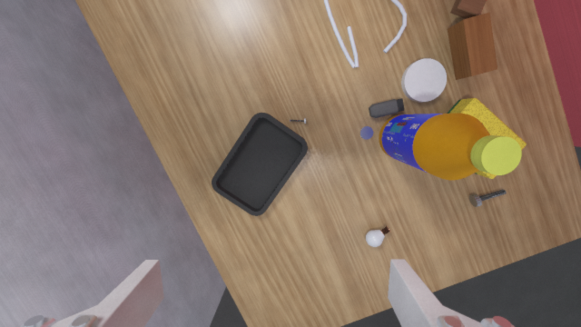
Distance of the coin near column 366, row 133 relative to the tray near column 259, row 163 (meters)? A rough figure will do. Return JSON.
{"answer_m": 0.17}
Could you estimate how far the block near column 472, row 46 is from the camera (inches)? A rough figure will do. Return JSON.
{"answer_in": 14}
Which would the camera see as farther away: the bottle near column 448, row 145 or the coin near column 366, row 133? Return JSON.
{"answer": "coin"}
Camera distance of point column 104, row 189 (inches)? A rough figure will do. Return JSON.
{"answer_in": 20}
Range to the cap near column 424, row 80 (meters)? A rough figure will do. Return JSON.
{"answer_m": 0.38}
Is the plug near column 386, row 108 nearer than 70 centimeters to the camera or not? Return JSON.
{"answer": true}
